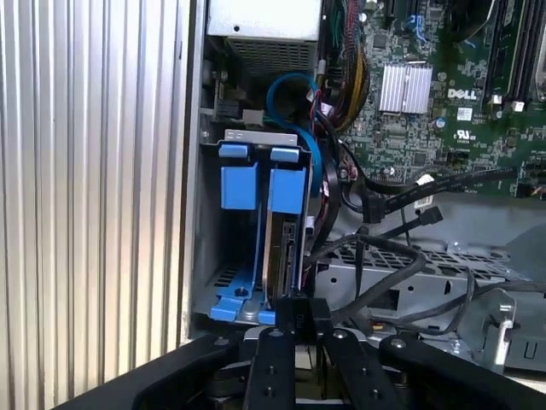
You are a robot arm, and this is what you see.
case wall position in the image	(192,171)
straight-line distance point (283,96) to point (26,360)	44 centimetres
depth of the motherboard located at (426,142)	32 centimetres
measured distance point (371,123) to point (56,279)	40 centimetres
